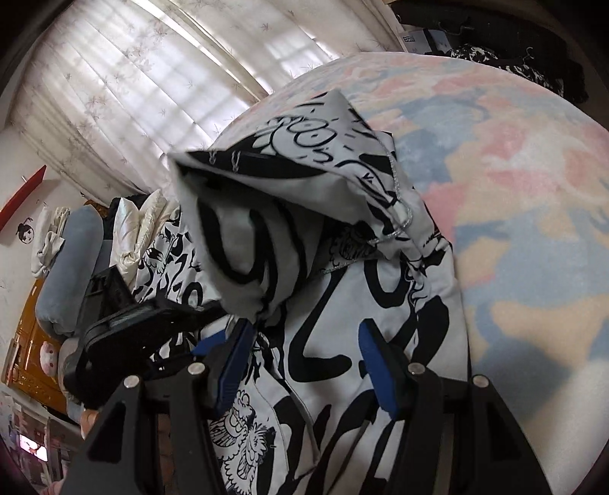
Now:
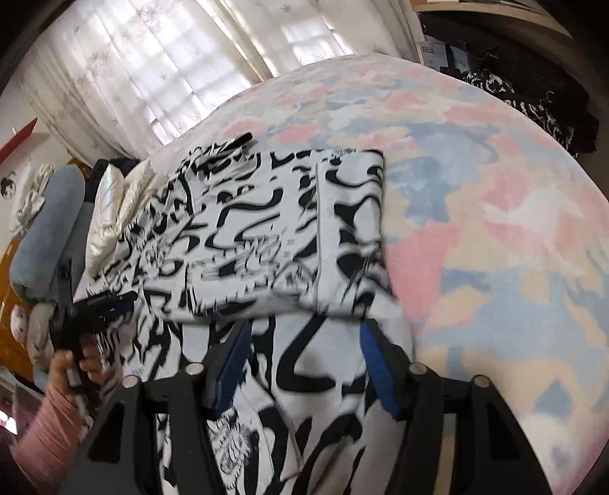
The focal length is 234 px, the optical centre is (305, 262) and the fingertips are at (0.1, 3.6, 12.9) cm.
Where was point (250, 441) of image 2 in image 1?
[266, 439]
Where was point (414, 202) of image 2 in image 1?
[413, 172]
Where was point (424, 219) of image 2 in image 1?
[427, 185]
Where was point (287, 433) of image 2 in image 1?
[304, 425]
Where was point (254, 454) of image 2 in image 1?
[268, 452]
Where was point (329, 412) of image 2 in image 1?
[347, 397]
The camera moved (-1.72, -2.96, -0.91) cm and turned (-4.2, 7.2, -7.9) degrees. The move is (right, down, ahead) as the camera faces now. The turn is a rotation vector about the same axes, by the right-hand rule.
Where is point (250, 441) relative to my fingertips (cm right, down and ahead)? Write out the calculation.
Match in image 1: (266, 439)
Lens distortion: significant, but it mostly cancels in the depth
Corrected for the turn = (266, 439) rotated by (4.2, -7.2, 7.9) degrees = (215, 410)
Shift in x = 215 − 250 = -35 px
Pixels from centre = 215 − 305 = -90 px
Depth = (focal length × move right − pixels from centre × move ahead) / shift = (234 × (-1.72) − (-90) × (-0.91)) / (-35) = (-402.48 − 81.9) / (-35) = -484.38 / (-35) = 13.8 cm
Right of the camera ≈ -4.2 cm
Down from the camera ≈ 13.8 cm
Offset = (right, down, depth) − fingertips = (-4.2, 13.8, 13.8) − (0.1, 3.6, 12.9) = (-4.3, 10.2, 0.9) cm
Would closing now pinch that exact spot? no
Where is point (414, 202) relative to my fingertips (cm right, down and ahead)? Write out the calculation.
Match in image 1: (413, 172)
Lens distortion: too large to triangulate
Depth by eye ≈ 22.1 cm
Right of the camera ≈ 11.5 cm
Down from the camera ≈ -6.4 cm
Offset = (right, down, depth) − fingertips = (11.5, -6.4, 22.1) − (0.1, 3.6, 12.9) = (11.4, -10.0, 9.2) cm
Would closing now pinch that exact spot? no
